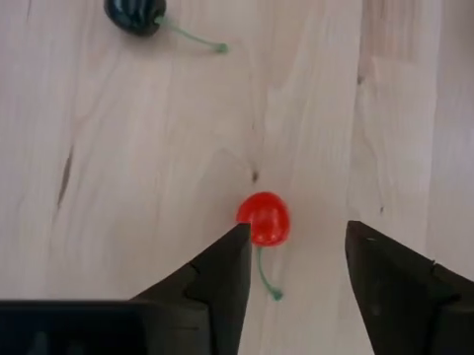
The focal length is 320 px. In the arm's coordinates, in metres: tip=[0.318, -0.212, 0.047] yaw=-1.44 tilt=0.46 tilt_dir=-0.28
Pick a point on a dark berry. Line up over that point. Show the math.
Dark berry: pixel (135, 15)
Going straight down, the gripper lands at: (267, 228)
Gap right in the picture ≈ -0.059 m
Gap up in the picture ≈ 0.095 m
Picture right, in the arm's axes = (cos(yaw), sin(yaw)) = (cos(-1.44), sin(-1.44)) = (0.130, -0.991)
Picture up, in the arm's axes = (-sin(yaw), cos(yaw)) = (0.991, 0.130)
Move = gap right × picture right + gap up × picture up = -0.059 × (0.130, -0.991) + 0.095 × (0.991, 0.130) = (0.086, 0.071) m
Target = tip + move = (0.318, -0.212) + (0.086, 0.071) = (0.404, -0.141) m
Length of the move = √(0.086² + 0.071²) = 0.112 m
Already lined up (within 0.02 m)? 0.112 ≥ 0.02, so no
